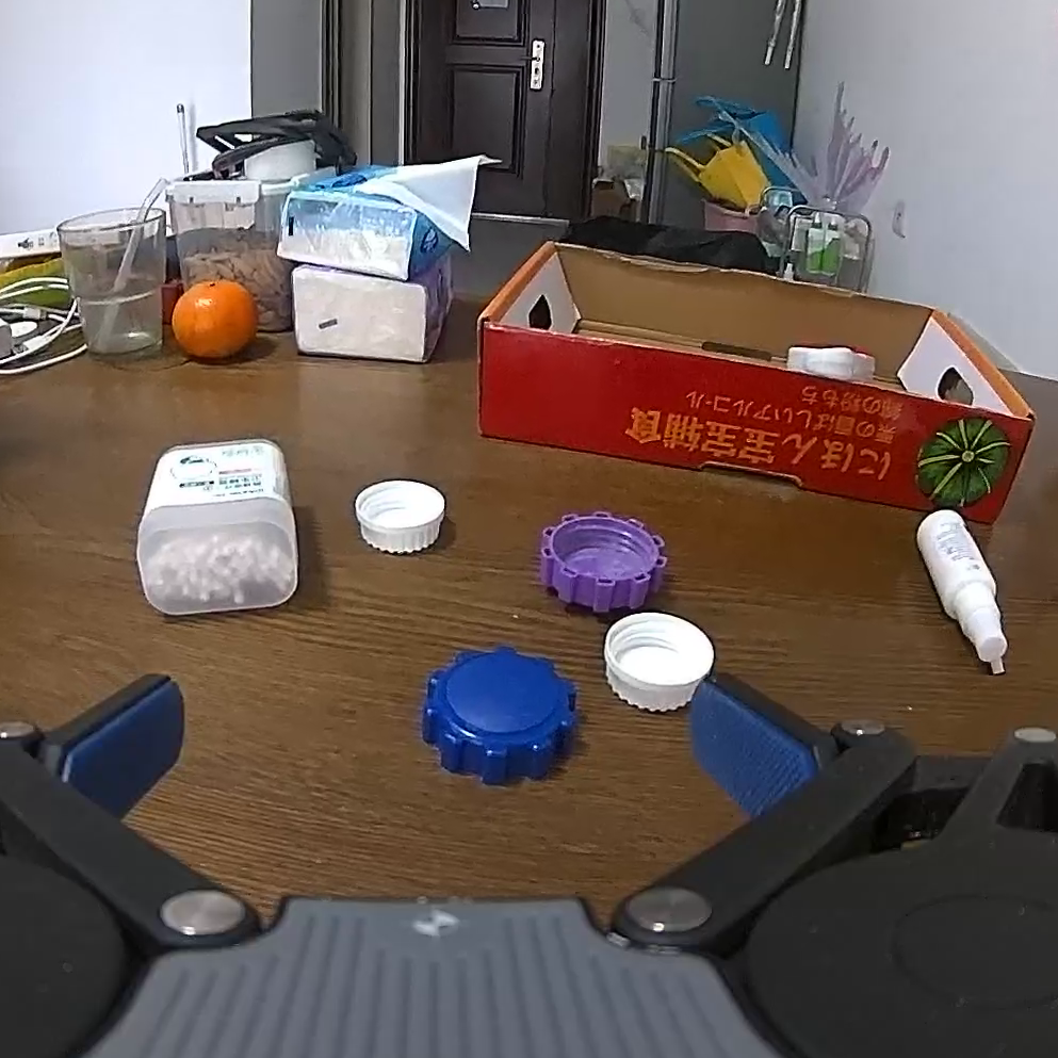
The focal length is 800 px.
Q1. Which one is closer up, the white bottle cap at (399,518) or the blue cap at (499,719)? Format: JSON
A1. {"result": "blue cap"}

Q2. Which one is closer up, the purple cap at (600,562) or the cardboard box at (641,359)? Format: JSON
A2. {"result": "purple cap"}

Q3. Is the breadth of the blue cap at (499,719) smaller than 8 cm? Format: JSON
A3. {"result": true}

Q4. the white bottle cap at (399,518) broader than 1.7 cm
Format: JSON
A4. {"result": true}

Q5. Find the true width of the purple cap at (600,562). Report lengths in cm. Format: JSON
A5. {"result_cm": 5.4}

